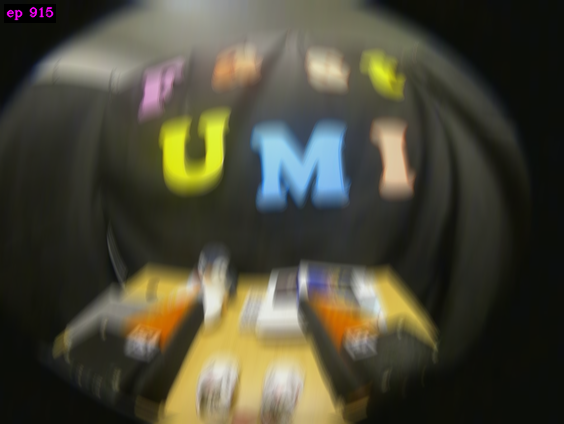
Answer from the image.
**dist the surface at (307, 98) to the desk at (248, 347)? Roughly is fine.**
roughly 37 inches

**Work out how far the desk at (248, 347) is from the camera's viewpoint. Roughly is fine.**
roughly 15 inches

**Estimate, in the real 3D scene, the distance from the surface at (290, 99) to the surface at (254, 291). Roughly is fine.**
roughly 33 inches

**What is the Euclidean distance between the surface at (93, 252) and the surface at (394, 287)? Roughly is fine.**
roughly 61 inches

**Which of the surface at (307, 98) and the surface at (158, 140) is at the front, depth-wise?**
the surface at (307, 98)

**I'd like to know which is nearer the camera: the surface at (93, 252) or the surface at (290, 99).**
the surface at (290, 99)

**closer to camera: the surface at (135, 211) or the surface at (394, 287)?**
the surface at (394, 287)

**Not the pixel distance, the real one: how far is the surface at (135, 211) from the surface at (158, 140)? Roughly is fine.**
roughly 17 inches

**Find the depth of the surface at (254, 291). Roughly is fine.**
roughly 27 inches

